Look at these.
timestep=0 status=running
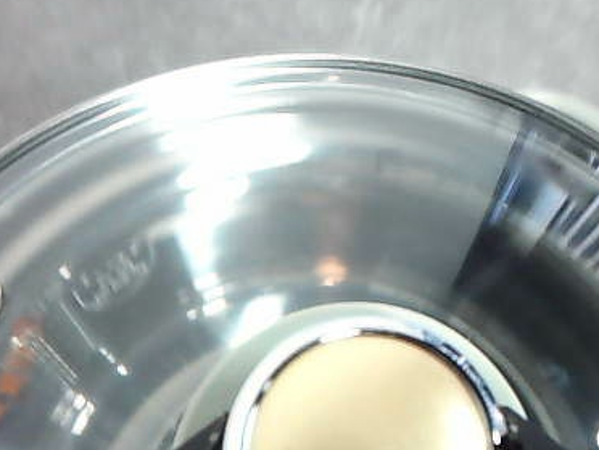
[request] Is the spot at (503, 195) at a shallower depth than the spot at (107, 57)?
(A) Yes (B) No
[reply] A
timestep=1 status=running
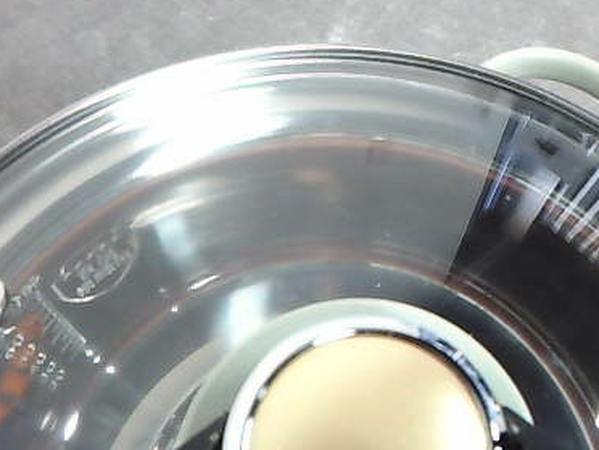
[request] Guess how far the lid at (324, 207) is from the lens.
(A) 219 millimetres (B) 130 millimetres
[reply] A
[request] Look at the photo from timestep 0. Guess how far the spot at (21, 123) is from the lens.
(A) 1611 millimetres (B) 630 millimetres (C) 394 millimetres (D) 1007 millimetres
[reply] C
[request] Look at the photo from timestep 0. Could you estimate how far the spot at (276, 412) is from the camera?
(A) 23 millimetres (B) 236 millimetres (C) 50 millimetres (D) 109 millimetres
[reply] D
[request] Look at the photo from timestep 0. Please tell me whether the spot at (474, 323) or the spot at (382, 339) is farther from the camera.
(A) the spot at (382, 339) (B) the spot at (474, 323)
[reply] B
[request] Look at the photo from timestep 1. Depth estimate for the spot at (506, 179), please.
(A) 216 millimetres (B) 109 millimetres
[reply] A
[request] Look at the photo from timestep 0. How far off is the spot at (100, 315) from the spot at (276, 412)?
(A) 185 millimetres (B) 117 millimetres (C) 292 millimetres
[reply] B
